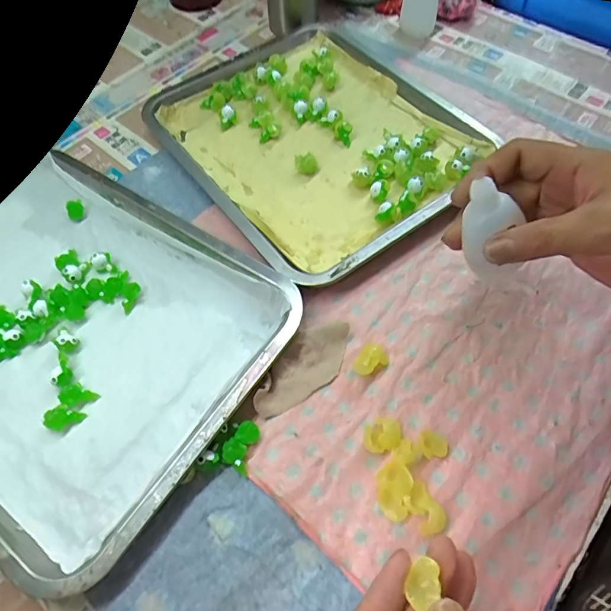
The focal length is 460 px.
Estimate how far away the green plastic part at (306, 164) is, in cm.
45.4
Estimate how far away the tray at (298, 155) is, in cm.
47.3
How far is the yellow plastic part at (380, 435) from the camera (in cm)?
32.4
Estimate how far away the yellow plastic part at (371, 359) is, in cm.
35.2
